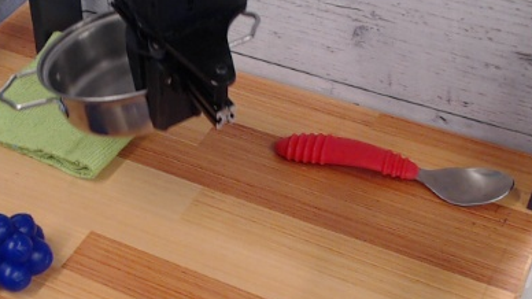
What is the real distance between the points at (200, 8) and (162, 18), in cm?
1.9
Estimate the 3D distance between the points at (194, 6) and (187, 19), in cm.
0.7
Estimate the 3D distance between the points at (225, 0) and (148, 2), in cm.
3.6
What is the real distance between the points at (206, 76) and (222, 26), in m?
0.030
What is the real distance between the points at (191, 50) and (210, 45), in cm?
0.9
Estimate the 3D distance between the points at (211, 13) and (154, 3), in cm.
3.0
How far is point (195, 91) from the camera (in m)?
0.379
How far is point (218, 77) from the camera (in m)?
0.354
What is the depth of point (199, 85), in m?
0.376
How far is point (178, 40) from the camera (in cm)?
36.8
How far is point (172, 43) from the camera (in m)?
0.367
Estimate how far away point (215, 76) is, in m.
0.354
